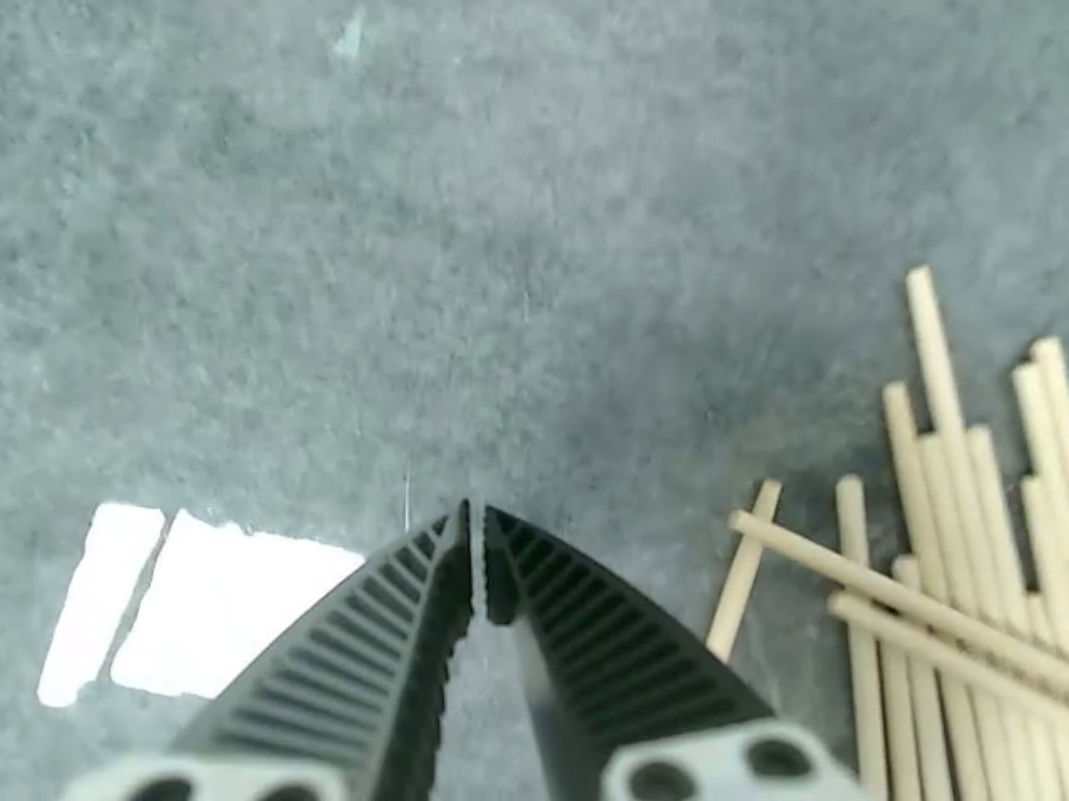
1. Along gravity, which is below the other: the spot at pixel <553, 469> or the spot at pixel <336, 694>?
spot at pixel <553, 469>
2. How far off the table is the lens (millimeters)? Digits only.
174
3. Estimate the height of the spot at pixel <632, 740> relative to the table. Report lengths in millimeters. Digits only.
96
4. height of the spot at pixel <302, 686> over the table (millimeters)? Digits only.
87
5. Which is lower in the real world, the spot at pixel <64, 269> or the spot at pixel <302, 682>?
spot at pixel <64, 269>
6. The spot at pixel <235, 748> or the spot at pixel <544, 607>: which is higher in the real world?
spot at pixel <235, 748>
